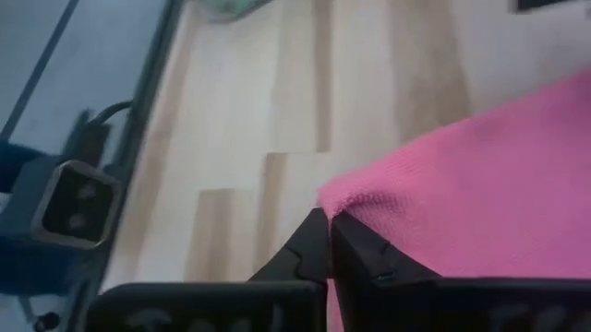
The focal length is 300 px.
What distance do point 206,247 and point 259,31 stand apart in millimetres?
179

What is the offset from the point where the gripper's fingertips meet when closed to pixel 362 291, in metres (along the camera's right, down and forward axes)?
(0.004, 0.009, -0.043)

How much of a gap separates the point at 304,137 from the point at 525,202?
13.1 centimetres

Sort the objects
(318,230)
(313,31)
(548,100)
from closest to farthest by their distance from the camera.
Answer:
(318,230), (548,100), (313,31)

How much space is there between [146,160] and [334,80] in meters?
0.150

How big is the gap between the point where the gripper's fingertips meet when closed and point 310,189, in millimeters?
78

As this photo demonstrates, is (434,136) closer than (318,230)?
No

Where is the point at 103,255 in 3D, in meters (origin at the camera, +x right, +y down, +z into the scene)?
(-0.125, 0.058, 0.192)

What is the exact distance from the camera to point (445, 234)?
156 millimetres

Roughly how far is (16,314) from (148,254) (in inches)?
3.56

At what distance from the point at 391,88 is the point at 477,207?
0.095 meters

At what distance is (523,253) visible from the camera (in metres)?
0.147

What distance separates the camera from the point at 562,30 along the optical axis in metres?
0.201

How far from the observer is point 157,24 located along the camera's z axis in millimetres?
280

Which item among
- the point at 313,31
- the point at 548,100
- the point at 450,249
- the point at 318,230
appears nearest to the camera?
the point at 318,230

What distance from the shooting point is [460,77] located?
201 mm

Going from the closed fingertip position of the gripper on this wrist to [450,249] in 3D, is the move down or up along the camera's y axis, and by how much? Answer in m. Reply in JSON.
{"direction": "down", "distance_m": 0.024}

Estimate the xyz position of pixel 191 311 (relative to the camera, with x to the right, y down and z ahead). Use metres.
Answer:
(-0.012, 0.017, 0.035)

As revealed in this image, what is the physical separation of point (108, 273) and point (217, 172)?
93 millimetres

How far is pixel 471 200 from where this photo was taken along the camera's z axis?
0.162 meters

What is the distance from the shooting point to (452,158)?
17.4cm

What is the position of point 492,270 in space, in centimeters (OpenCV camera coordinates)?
(9.8, 5.2, 14.8)

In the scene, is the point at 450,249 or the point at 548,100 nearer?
the point at 450,249

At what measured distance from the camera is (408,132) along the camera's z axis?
0.191 metres

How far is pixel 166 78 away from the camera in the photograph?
0.249 m

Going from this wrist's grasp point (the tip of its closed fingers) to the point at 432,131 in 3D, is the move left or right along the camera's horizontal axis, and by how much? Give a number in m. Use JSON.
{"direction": "right", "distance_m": 0.075}

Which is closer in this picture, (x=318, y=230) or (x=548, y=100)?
(x=318, y=230)
